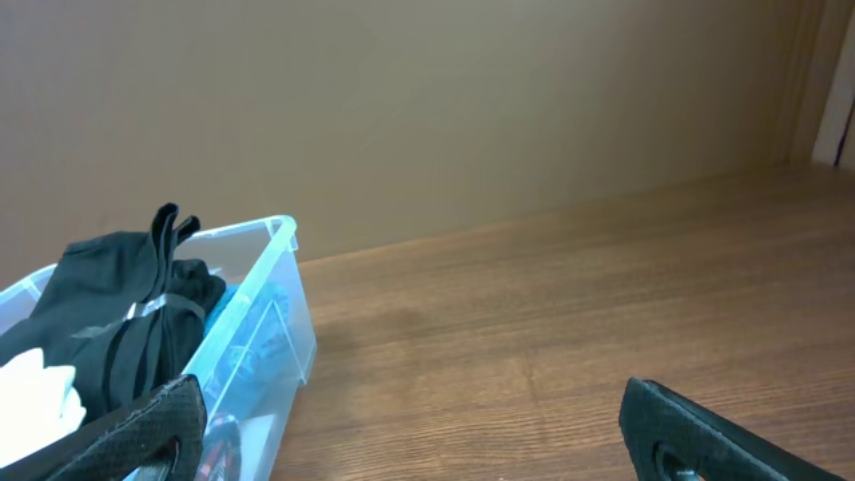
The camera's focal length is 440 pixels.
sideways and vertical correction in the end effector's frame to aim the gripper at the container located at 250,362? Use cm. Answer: The alignment correction needed for the container located at 250,362 in the gripper's own frame is 12.3 cm to the left and 13.4 cm down.
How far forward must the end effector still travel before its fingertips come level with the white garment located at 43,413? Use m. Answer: Still 0.100 m.
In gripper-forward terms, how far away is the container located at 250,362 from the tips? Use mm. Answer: About 167 mm along the axis.
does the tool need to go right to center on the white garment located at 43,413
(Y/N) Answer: N
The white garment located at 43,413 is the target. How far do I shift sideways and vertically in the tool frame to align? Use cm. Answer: Go 20.8 cm to the left and 11.3 cm down.
